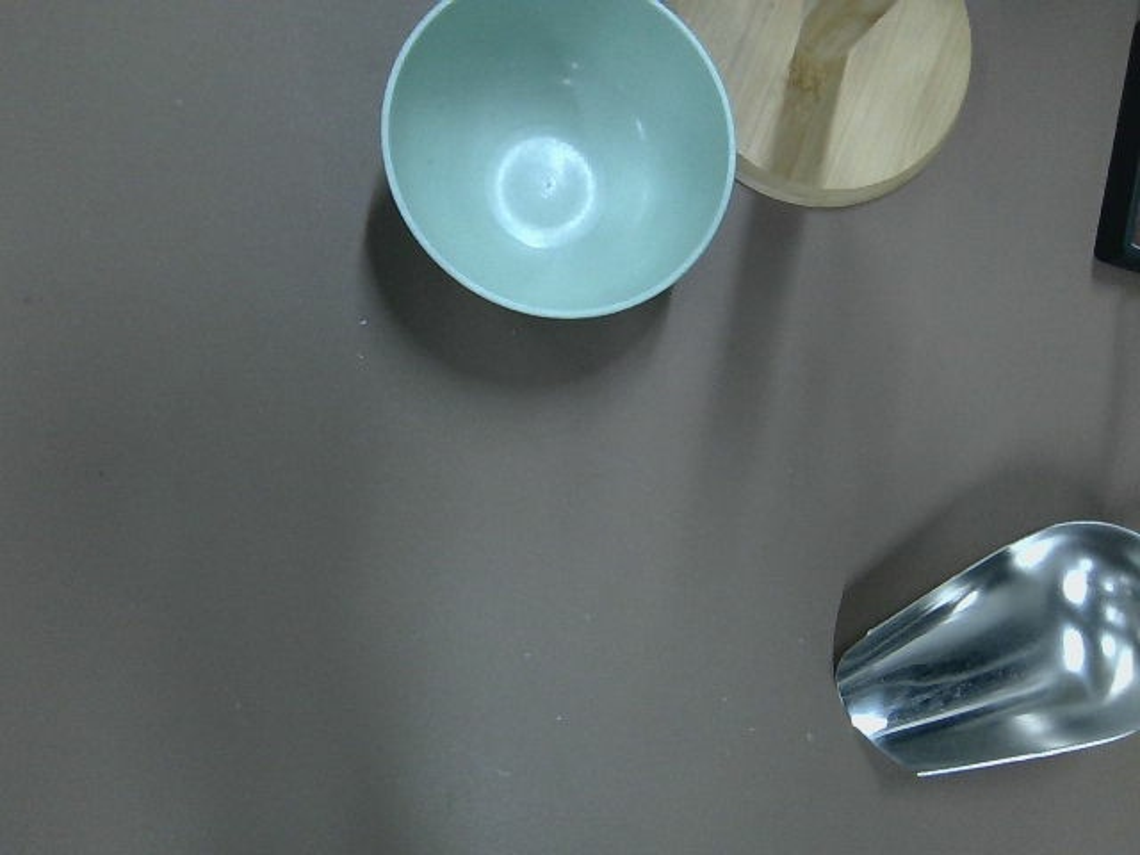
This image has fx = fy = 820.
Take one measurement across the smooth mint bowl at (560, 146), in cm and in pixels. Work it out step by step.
Real size ≈ 13.4 cm
Edge pixels: (383, 158), (734, 158)
Size in the image = 734 - 383 = 351 px
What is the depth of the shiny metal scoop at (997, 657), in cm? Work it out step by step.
Real size ≈ 8.9 cm
Edge pixels: (979, 564), (1018, 759)
Size in the image = sqrt((1018 - 979)^2 + (759 - 564)^2) = 199 px
Distance from the camera = focal length * real size / size in the image = 820 * 8.9 / 199 = 36.7 cm
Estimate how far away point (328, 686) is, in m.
0.342
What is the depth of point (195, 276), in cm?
34.2
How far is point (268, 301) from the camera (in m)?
0.346
